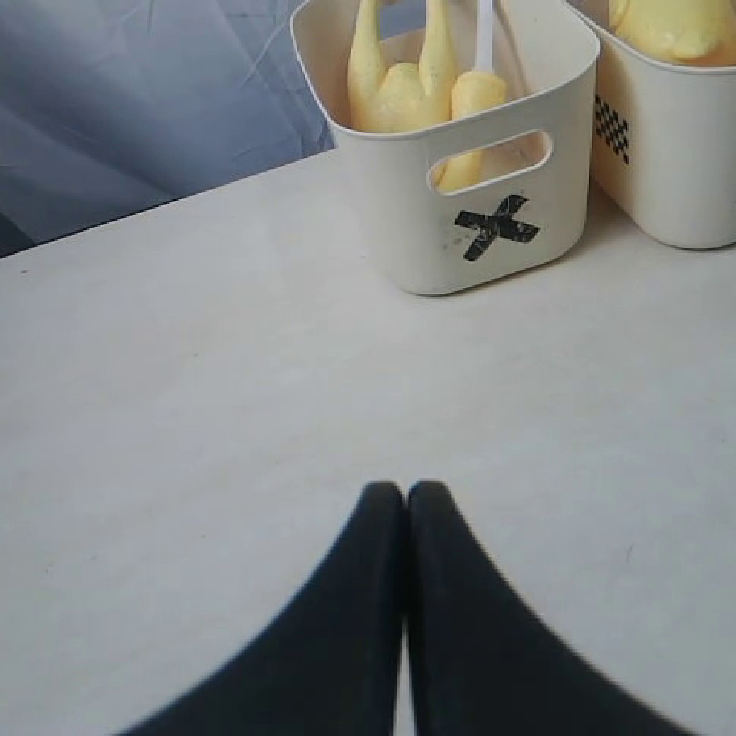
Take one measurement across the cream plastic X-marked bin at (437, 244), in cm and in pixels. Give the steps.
Actual span: about 16.1 cm
Opposite edges: (339, 147), (589, 147)
Span in the image = 589 - 339 = 250 px
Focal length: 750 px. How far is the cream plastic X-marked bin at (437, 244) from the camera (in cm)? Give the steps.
Distance from the camera = focal length * actual span / span in the image = 750 * 16.1 / 250 = 48.3 cm
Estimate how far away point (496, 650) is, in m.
0.07
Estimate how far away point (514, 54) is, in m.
0.60
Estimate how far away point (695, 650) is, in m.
0.35
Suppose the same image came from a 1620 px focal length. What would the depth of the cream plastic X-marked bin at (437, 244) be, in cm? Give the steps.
Distance from the camera = focal length * actual span / span in the image = 1620 * 16.1 / 250 = 104.3 cm
